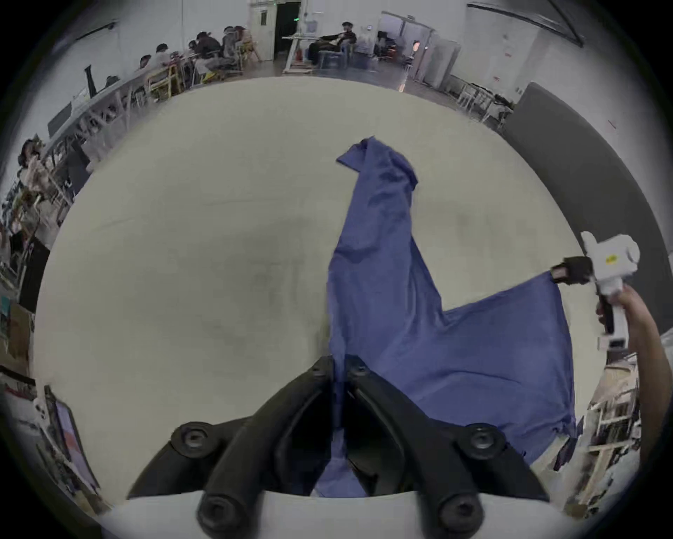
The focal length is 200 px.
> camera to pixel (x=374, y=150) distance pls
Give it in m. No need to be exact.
0.29
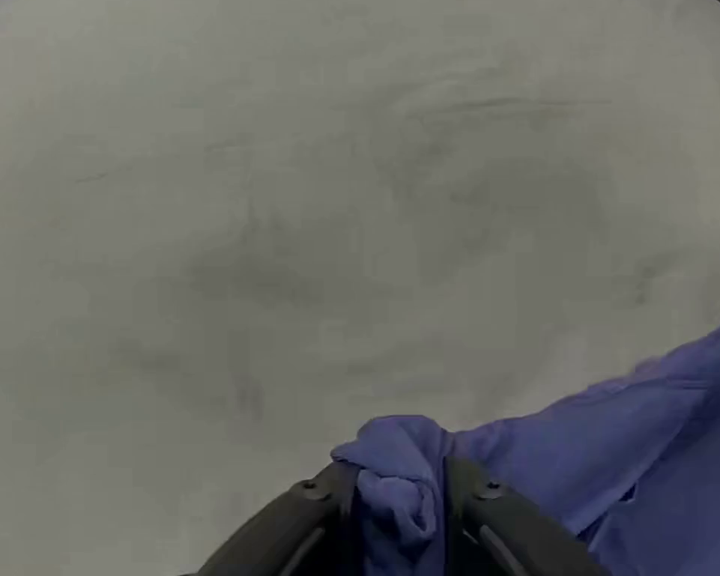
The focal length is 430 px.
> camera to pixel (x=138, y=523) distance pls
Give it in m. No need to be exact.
0.20
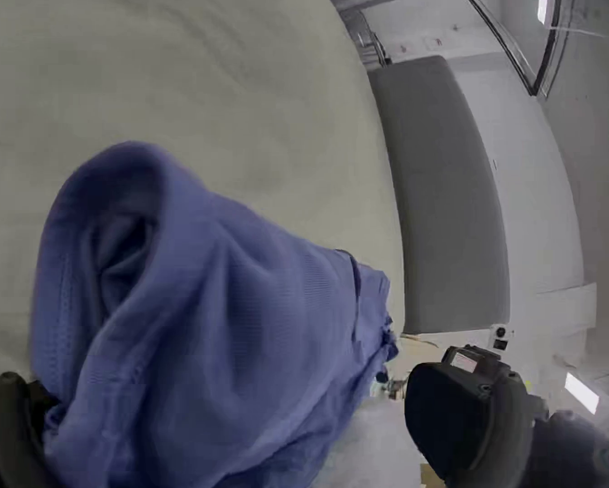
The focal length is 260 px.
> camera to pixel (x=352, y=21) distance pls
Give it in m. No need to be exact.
5.05
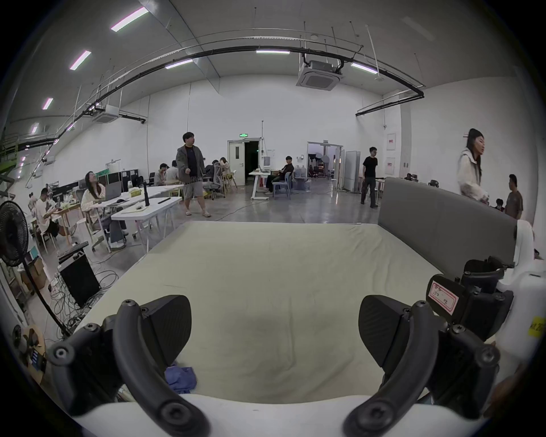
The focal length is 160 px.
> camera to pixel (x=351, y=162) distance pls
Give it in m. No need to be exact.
6.23
